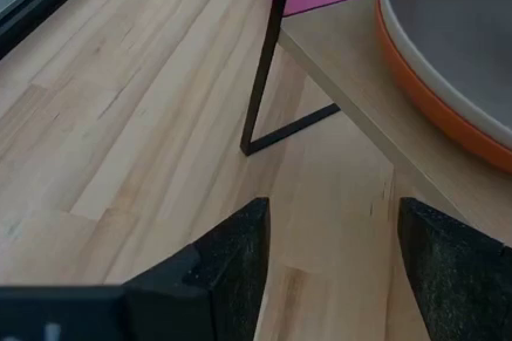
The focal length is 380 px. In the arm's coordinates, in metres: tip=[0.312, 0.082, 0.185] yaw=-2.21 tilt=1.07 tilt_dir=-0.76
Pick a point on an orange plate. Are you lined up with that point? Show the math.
Orange plate: pixel (476, 134)
Spot straight below the gripper: below the picture
Error right in the picture ≈ 0.075 m
Error up in the picture ≈ 0.065 m
Picture right, in the arm's axes = (cos(yaw), sin(yaw)) = (cos(-2.21), sin(-2.21)) = (-0.597, -0.803)
Picture up, in the arm's axes = (-sin(yaw), cos(yaw)) = (0.803, -0.597)
Move = error right × picture right + error up × picture up = 0.075 × (-0.597, -0.803) + 0.065 × (0.803, -0.597) = (0.007, -0.099) m
Target = tip + move = (0.312, 0.082) + (0.007, -0.099) = (0.319, -0.017) m
Length of the move = √(0.007² + (-0.099)²) = 0.099 m
Lined up (within 0.02 m)? 0.099 ≥ 0.02, so no
